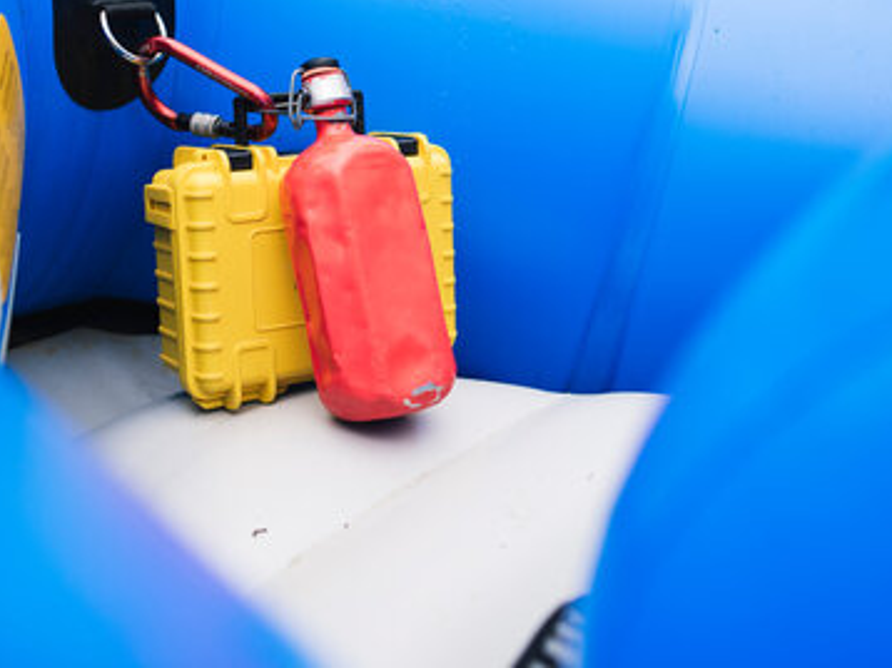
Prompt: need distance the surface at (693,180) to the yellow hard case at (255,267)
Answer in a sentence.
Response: The segment joining the surface at (693,180) and the yellow hard case at (255,267) has a length of 36.7 cm.

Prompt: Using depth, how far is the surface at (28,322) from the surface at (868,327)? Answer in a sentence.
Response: As the crow flies, the surface at (28,322) to the surface at (868,327) is 79.7 cm.

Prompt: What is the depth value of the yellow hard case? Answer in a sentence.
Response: Seen from the camera, the yellow hard case lies at a depth of 114.6 cm.

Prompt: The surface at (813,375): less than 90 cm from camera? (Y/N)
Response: Y

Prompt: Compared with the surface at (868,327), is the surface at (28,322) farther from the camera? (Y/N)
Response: Y

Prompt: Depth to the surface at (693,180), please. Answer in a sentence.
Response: The range from the camera to the surface at (693,180) is 126.4 cm.

